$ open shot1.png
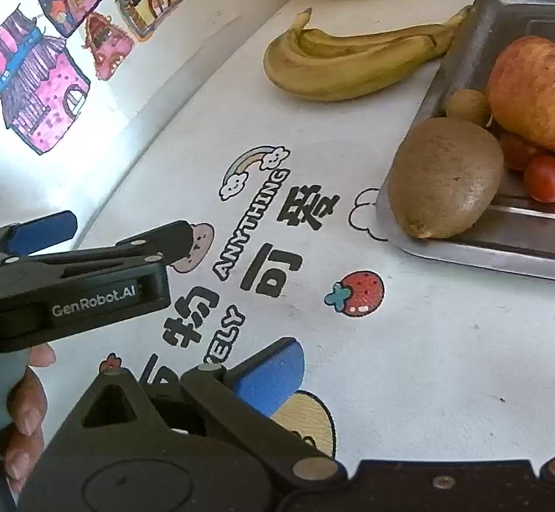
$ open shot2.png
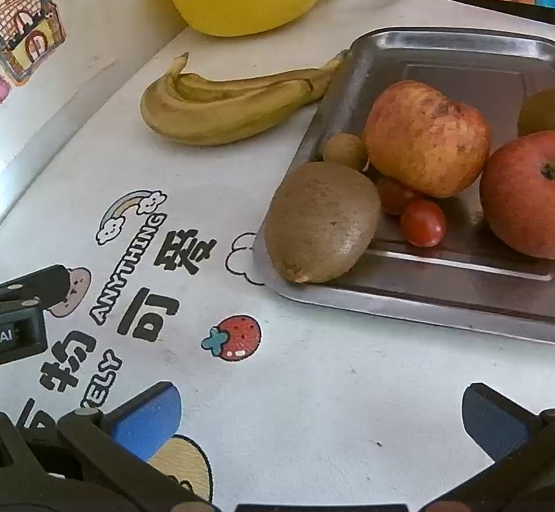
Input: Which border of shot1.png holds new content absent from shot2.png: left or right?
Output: left
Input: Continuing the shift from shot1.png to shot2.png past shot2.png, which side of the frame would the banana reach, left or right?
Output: left
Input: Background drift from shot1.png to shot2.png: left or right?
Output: left
